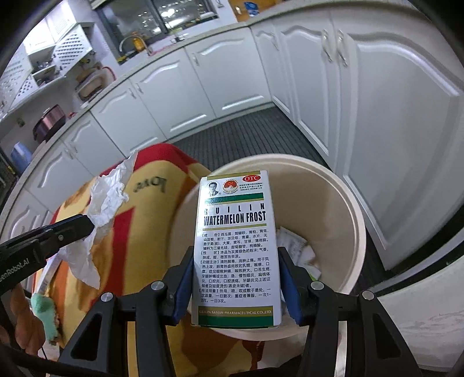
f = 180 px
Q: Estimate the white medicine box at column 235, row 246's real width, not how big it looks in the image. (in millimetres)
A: It's about 49 mm across.
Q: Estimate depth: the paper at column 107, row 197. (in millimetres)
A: 123 mm.
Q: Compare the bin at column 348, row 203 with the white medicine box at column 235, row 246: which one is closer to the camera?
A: The white medicine box sits closer.
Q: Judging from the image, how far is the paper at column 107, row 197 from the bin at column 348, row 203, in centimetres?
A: About 26.5 cm.
